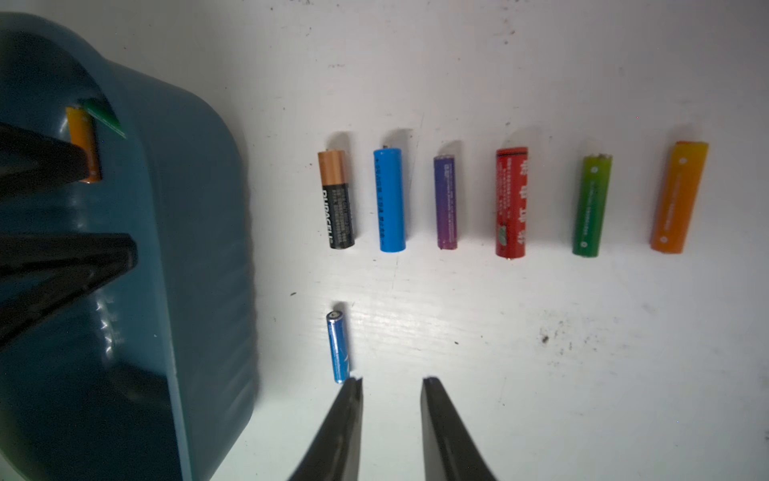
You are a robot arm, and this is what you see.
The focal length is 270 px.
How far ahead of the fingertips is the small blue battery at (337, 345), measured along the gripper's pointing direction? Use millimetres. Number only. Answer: 57
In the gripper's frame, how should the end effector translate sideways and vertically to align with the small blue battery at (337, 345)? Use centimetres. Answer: 2.9 left / 3.9 down
